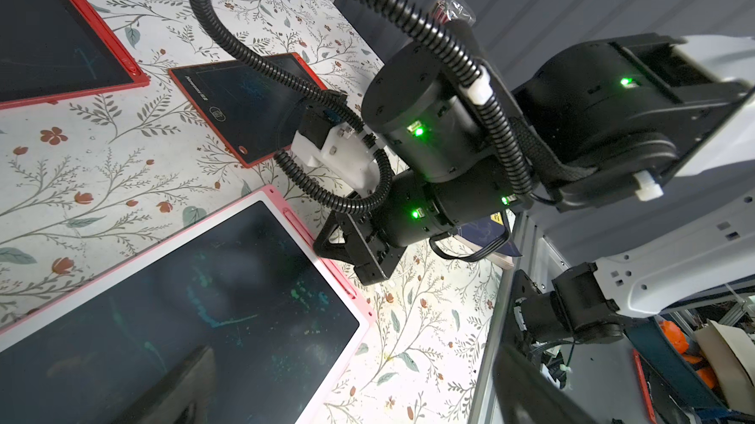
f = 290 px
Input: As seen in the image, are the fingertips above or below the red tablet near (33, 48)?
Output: below
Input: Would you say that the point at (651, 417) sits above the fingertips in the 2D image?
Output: no
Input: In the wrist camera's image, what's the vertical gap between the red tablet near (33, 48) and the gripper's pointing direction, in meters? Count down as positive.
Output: -0.084
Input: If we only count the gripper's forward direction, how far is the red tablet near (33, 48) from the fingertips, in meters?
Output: 0.230
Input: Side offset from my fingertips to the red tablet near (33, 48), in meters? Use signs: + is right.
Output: -0.292
